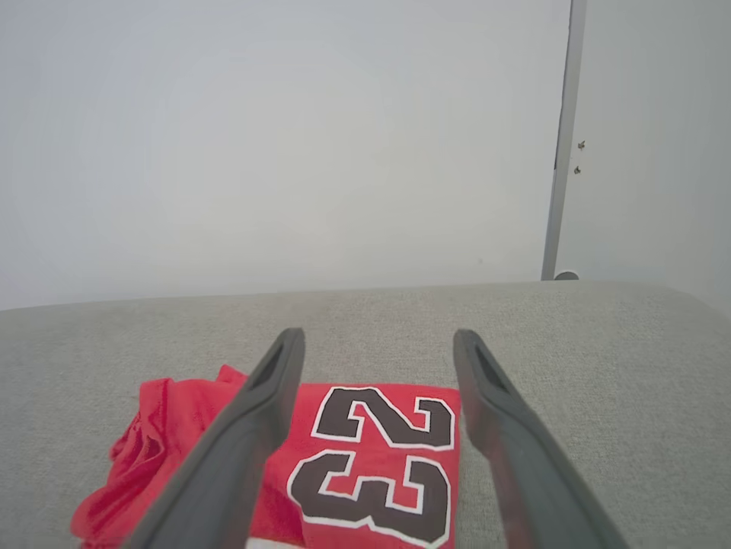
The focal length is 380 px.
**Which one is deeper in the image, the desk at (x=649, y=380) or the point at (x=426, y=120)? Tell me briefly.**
Farther: the point at (x=426, y=120)

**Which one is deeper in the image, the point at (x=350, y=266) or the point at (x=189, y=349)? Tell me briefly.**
Farther: the point at (x=350, y=266)

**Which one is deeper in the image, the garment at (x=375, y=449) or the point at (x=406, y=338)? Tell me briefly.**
Farther: the point at (x=406, y=338)

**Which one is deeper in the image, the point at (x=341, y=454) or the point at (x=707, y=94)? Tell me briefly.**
Farther: the point at (x=707, y=94)

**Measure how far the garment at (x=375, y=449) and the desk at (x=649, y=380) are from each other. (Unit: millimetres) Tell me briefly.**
Estimated: 221 mm.

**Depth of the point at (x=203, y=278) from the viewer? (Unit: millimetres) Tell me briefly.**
Its depth is about 708 mm.

